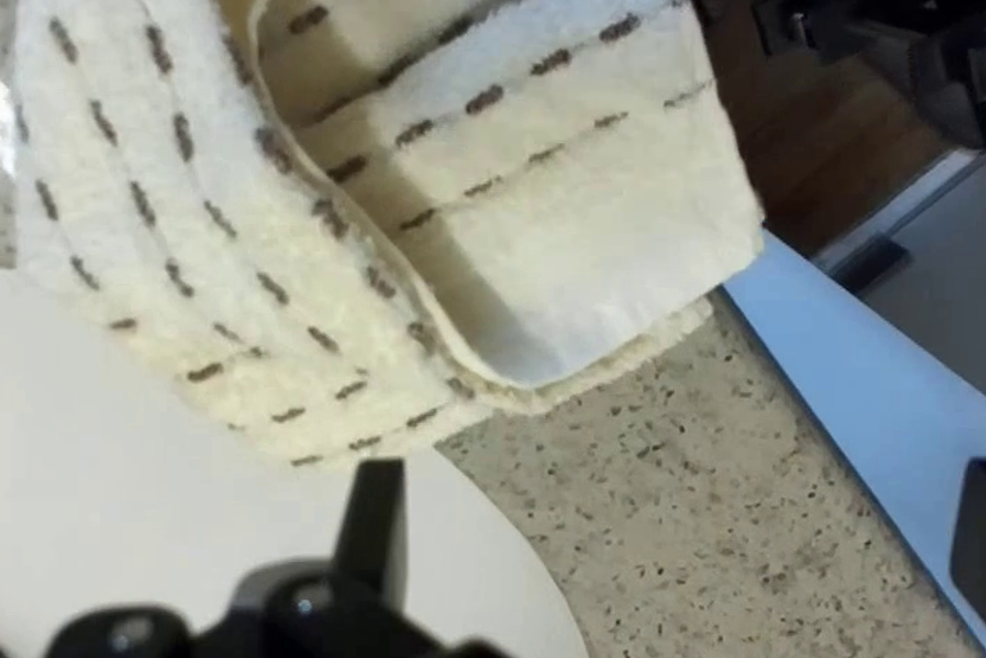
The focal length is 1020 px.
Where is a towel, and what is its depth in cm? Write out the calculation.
Location: (518, 188)
Edges: (17, 171), (743, 171)
Span in the image = 743 - 17 = 726 px
Real span ≈ 17.6 cm
Distance from the camera = focal length × real span / span in the image = 1020 × 17.6 / 726 = 24.7 cm
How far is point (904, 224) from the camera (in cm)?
131.3
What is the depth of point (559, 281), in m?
0.268
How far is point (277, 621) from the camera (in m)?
0.111
